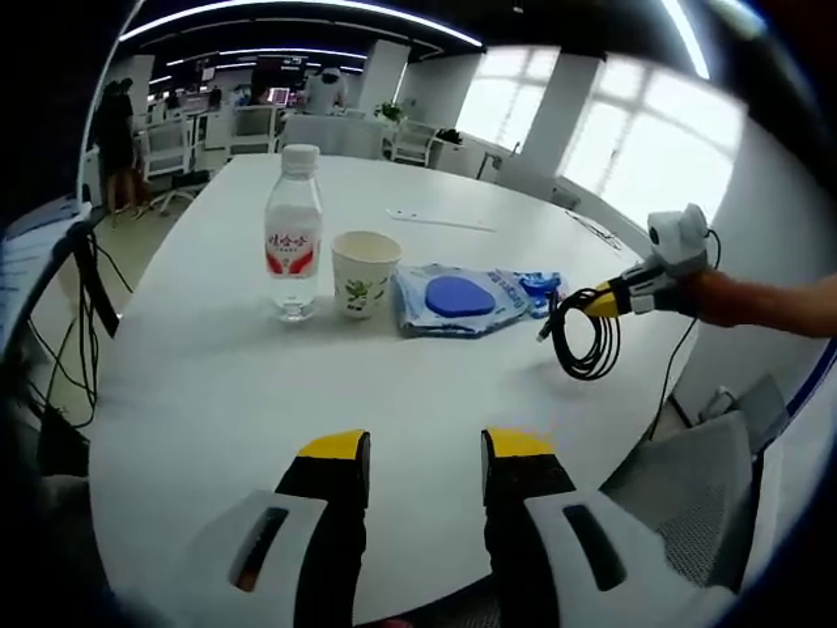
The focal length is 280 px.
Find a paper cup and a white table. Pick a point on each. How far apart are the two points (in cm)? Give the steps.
Paper cup: pixel (362, 272), depth ≈ 26.0 cm
White table: pixel (196, 393), depth ≈ 17.3 cm
Difference in the image plane ≈ 17.9 cm
Depth difference = 26.0 − 17.3 = 8.7 cm
Straight-line distance = √(difference in the image plane² + depth difference²) = √(17.9² + 8.7²) = 19.9 cm
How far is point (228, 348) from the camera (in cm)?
21.8
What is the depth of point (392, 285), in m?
0.370
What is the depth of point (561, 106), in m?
2.185
